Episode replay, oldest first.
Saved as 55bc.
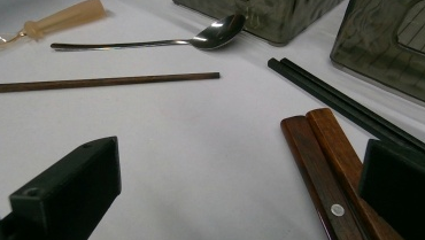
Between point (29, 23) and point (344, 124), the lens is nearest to point (344, 124).
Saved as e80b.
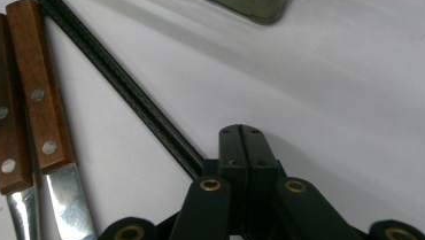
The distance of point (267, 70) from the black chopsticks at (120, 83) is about 0.07 m.
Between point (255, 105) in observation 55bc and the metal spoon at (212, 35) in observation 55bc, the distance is 0.08 m.
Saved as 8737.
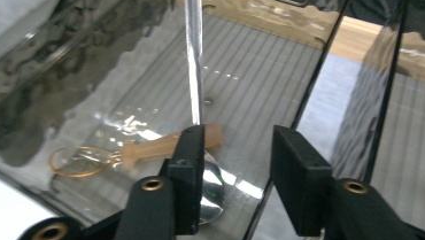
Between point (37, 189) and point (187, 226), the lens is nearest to point (187, 226).
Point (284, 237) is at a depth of 0.17 m.
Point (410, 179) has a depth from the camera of 0.18 m.
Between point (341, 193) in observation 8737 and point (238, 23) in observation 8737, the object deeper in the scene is point (238, 23) in observation 8737.
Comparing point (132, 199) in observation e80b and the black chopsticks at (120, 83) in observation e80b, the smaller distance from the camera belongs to point (132, 199) in observation e80b.
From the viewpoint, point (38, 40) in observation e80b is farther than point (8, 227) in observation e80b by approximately 0.02 m.
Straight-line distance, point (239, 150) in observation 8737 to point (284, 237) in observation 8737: 0.07 m.
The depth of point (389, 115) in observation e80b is 0.11 m.
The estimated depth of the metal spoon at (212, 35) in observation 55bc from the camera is 0.21 m.
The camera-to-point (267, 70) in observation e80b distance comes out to 0.13 m.
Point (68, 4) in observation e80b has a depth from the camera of 0.15 m.
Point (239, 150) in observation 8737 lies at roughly 0.20 m from the camera.
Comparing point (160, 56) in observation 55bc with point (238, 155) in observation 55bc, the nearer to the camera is point (238, 155) in observation 55bc.
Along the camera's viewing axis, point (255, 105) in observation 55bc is 0.17 m out.
